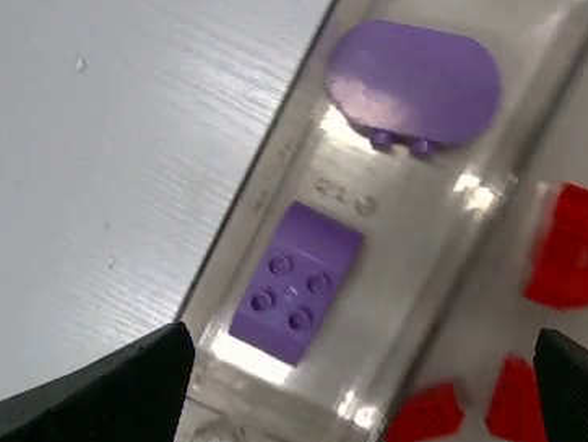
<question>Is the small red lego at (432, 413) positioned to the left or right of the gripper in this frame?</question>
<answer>Right</answer>
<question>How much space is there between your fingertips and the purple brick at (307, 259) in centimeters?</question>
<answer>Approximately 10.0 cm</answer>
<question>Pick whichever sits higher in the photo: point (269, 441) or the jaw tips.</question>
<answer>The jaw tips</answer>
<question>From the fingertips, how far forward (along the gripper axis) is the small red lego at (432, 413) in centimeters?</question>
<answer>Approximately 3.6 cm</answer>
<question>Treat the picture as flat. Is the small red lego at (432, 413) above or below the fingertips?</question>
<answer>Below</answer>
